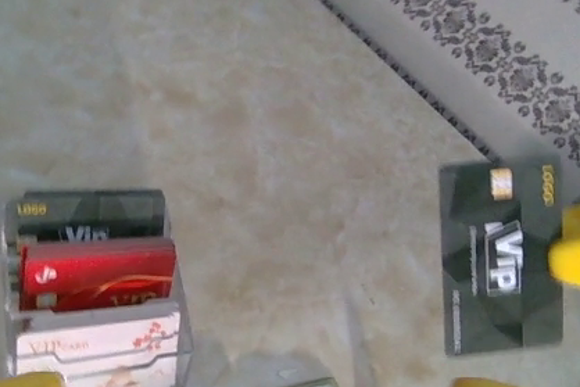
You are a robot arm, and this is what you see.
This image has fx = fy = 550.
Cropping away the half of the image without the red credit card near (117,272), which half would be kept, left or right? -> Left
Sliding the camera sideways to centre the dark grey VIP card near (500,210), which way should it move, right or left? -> Right
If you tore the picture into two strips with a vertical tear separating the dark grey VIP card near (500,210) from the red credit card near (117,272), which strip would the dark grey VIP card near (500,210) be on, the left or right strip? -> Right
